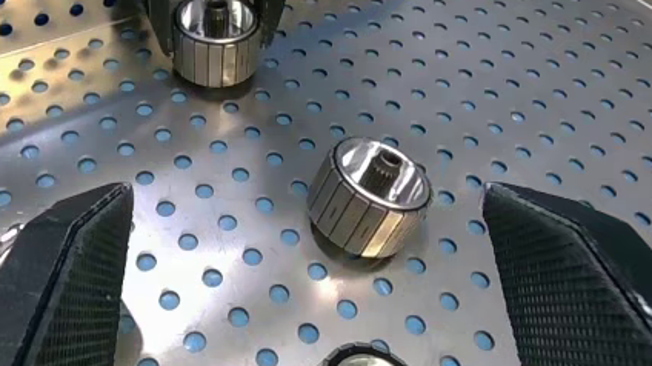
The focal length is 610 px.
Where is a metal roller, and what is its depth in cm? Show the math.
Position in the image: (369, 194)
Endpoints: (319, 174), (419, 224)
Size in the image = √((419 − 319)² + (224 − 174)²) = 112 px
Real size ≈ 3.5 cm
Depth = focal length × real size ÷ size in the image = 610 × 3.5 ÷ 112 = 19.1 cm
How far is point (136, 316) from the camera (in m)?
0.177
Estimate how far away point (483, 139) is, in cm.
24.5
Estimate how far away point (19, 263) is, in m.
0.072
